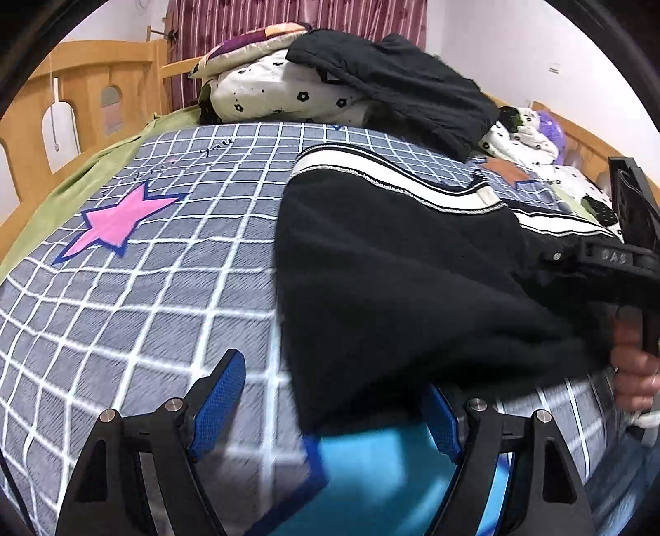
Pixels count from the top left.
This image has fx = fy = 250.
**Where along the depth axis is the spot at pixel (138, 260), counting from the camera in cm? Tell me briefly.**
Looking through the camera, the spot at pixel (138, 260) is about 17 centimetres away.

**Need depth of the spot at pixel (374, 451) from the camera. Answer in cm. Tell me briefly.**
Relative to the camera, the spot at pixel (374, 451) sits at a depth of 9 centimetres.

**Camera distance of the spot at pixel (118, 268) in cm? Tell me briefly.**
The distance from the camera to the spot at pixel (118, 268) is 16 centimetres.

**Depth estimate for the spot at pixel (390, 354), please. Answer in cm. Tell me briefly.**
The distance between the lens and the spot at pixel (390, 354) is 9 centimetres.

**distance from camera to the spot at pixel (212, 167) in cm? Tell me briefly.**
Looking through the camera, the spot at pixel (212, 167) is about 31 centimetres away.

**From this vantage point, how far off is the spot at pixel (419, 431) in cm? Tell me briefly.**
From where the picture was taken, the spot at pixel (419, 431) is about 10 centimetres away.

